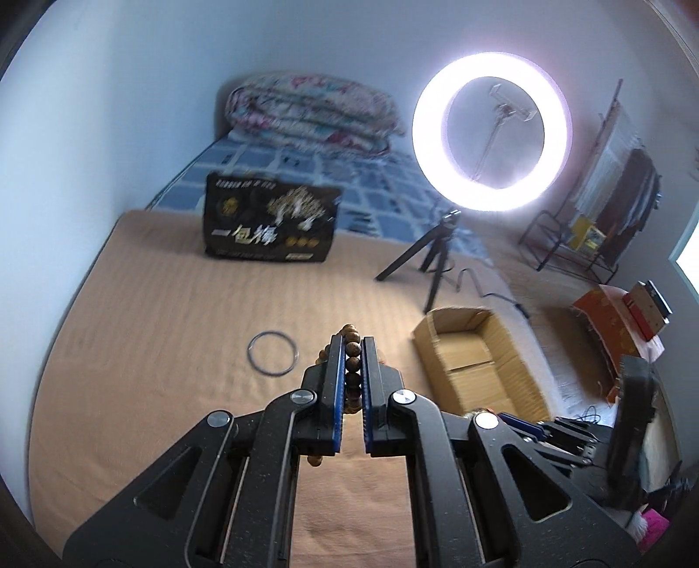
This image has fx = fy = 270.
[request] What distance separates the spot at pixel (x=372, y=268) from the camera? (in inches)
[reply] I'd estimate 21.9 inches.
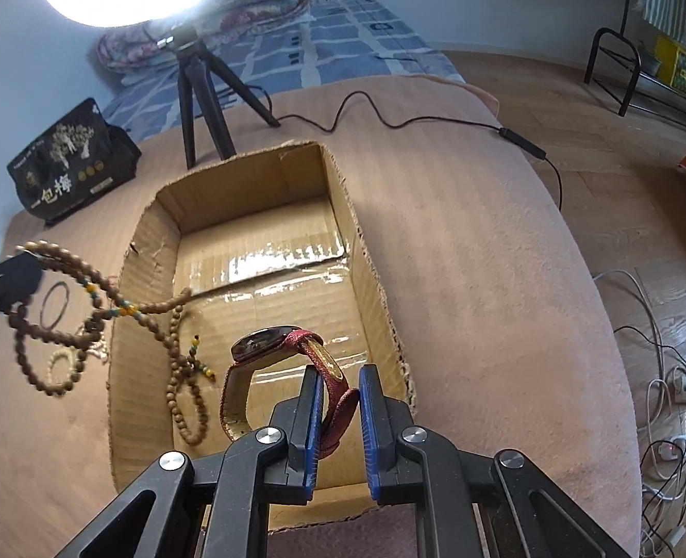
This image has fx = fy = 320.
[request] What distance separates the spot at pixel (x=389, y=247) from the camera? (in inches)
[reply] I'd estimate 10.1 inches.
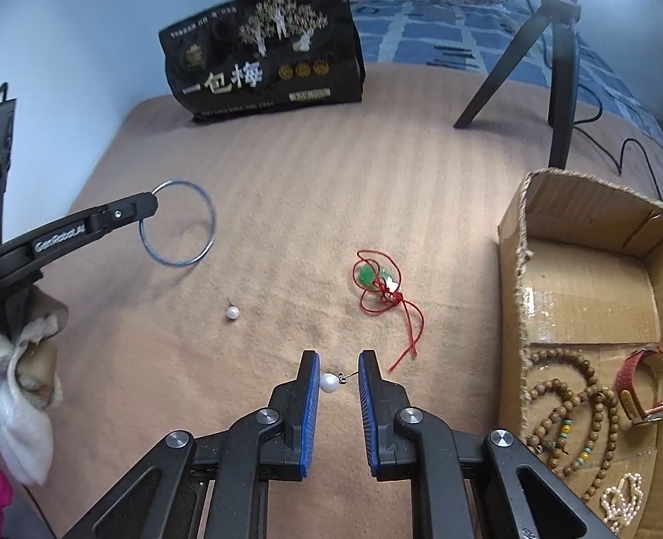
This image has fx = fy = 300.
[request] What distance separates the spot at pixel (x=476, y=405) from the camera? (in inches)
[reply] I'd estimate 5.7 inches.
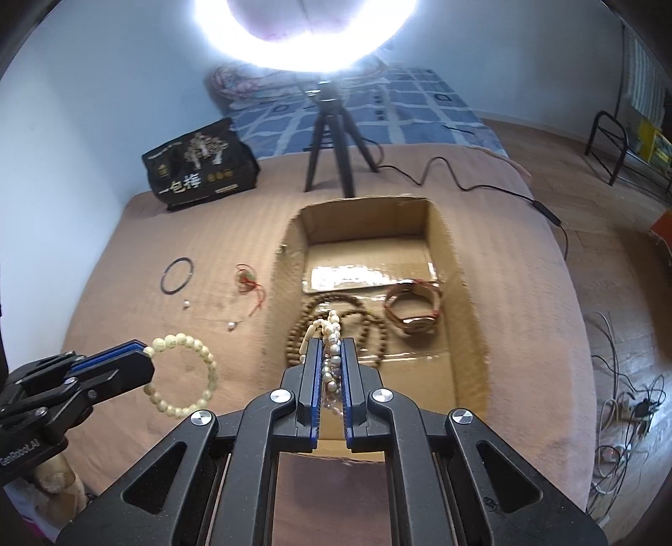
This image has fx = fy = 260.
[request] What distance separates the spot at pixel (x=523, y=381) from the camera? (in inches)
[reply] I'd estimate 7.8 inches.
